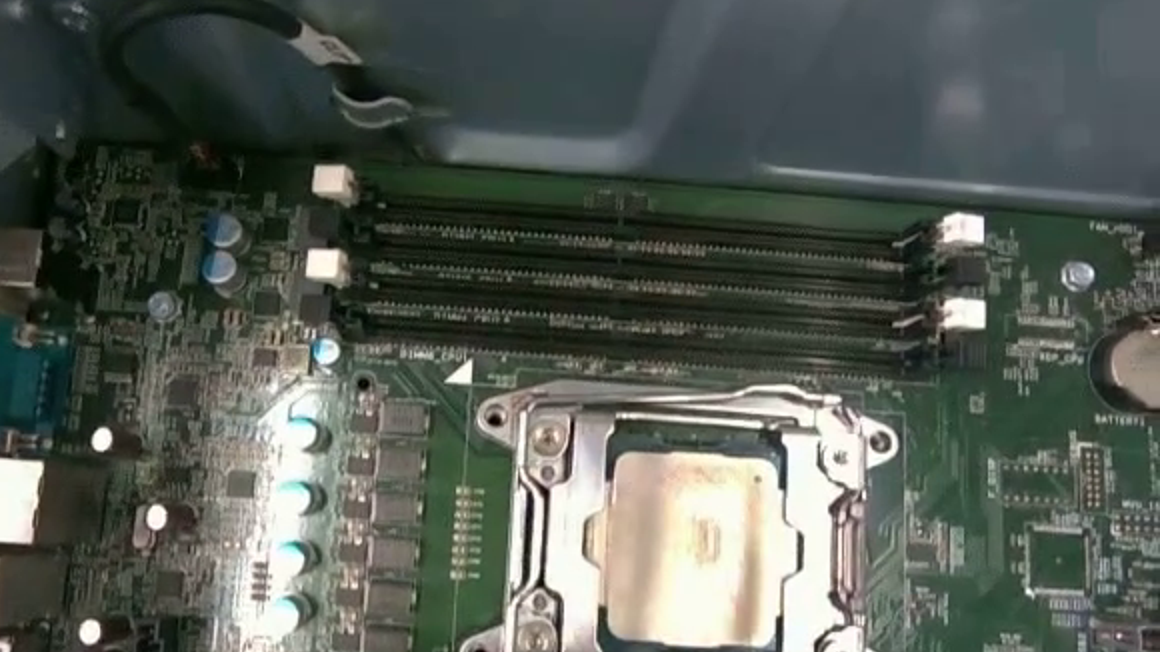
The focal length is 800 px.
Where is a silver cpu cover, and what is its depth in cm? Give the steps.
Location: (687, 557)
Edges: (511, 543), (863, 553)
Size in the image = sqrt((863 - 511)^2 + (553 - 543)^2) = 352 px
Real size ≈ 8.2 cm
Distance from the camera = focal length * real size / size in the image = 800 * 8.2 / 352 = 18.6 cm
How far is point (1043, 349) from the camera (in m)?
0.198
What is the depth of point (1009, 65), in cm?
14.7
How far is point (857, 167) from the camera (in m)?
0.191
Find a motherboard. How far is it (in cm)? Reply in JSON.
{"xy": [793, 463], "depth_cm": 18.5}
